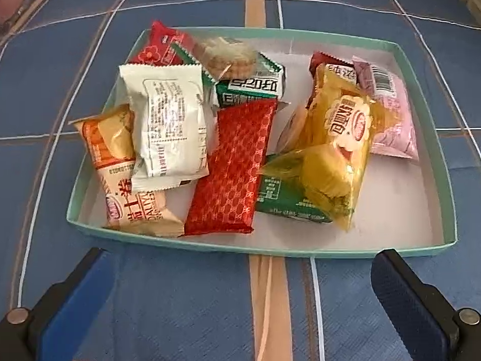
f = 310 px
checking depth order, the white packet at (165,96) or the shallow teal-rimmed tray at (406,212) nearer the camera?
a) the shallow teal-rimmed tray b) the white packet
b) the white packet
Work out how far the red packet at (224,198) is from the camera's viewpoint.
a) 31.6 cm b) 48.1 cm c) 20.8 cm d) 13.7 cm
c) 20.8 cm
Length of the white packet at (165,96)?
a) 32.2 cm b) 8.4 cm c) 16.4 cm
b) 8.4 cm
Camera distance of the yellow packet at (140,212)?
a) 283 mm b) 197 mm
b) 197 mm
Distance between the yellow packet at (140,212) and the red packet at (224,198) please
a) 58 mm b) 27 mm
a) 58 mm
